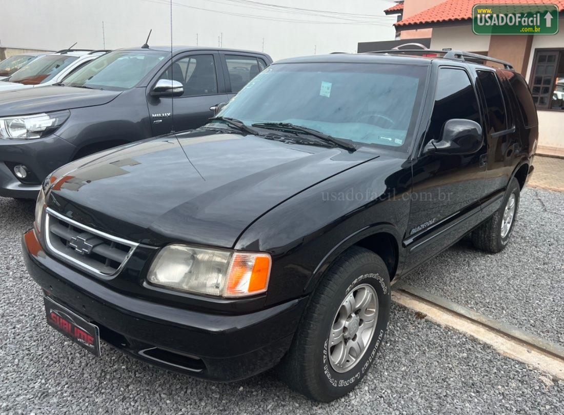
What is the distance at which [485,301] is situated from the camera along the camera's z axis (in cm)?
354

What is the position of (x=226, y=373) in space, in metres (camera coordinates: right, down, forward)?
(-0.23, 0.70, 1.87)

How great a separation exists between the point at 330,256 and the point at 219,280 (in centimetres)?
54

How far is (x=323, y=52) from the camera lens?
2151 inches

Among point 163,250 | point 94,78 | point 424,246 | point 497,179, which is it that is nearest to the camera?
point 163,250

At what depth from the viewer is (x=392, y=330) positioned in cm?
304

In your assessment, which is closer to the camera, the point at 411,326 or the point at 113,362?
the point at 113,362

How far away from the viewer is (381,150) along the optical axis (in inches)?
107

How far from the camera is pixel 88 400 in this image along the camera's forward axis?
2279mm

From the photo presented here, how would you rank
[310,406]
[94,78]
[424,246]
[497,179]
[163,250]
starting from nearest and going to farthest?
[163,250] < [310,406] < [424,246] < [497,179] < [94,78]

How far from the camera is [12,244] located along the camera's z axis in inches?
163

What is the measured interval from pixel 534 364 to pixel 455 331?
50cm

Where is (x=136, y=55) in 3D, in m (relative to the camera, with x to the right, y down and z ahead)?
(-1.78, -1.87, 5.47)

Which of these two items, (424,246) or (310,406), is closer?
(310,406)

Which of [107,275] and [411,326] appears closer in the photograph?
[107,275]

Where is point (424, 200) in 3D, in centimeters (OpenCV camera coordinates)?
(90, -4, 281)

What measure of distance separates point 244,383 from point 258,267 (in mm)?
929

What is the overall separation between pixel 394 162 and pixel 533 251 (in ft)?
9.66

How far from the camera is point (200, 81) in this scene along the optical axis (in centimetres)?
563

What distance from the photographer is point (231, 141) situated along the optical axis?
2.87m

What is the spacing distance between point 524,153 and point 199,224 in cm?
378

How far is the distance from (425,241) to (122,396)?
2.04 metres

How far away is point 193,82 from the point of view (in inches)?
219
